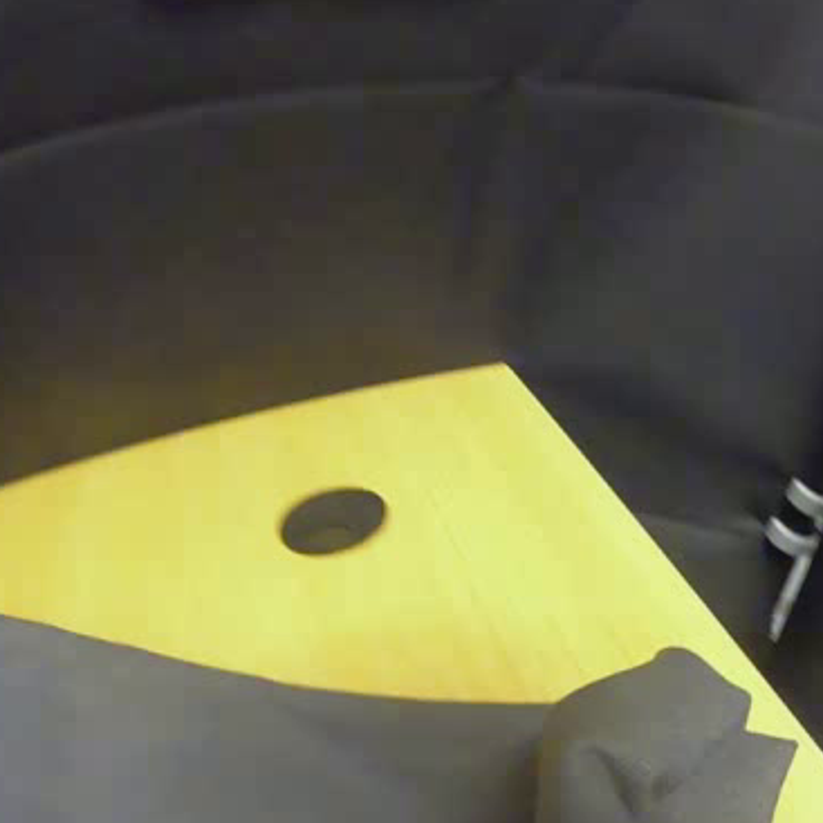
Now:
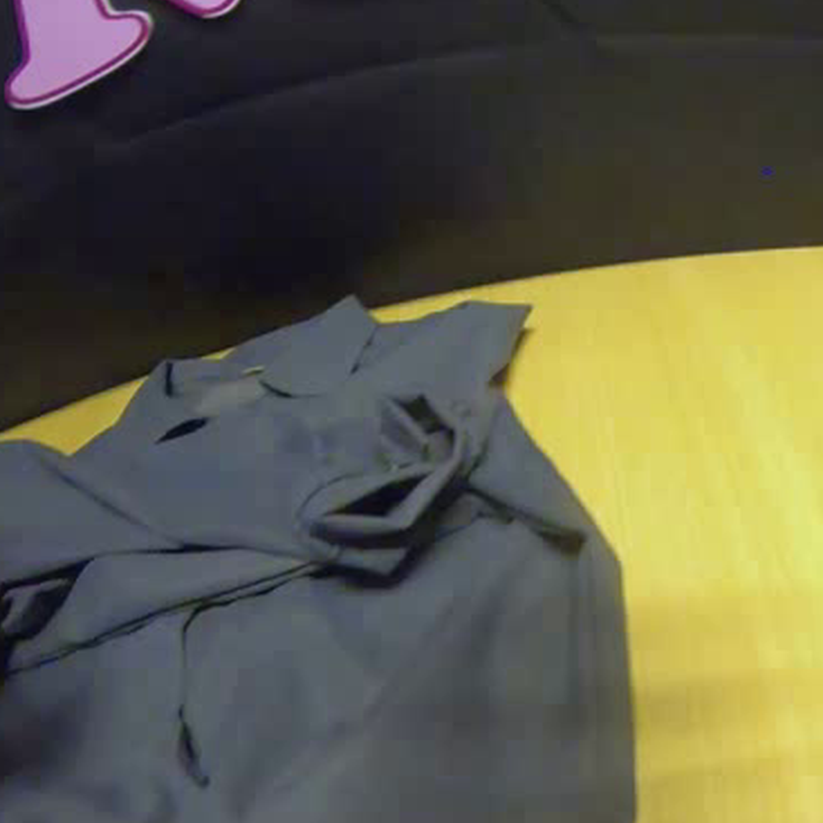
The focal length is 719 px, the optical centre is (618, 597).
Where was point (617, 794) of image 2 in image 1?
out of view
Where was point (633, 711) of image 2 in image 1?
out of view
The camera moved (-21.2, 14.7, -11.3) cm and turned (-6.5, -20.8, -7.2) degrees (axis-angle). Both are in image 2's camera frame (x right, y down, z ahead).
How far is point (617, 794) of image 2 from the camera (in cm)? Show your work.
Same point in image 1: out of view, so can't triangulate
Depth ≈ 24.0 cm
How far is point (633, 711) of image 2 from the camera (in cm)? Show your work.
Same point in image 1: out of view, so can't triangulate
Depth ≈ 26.7 cm
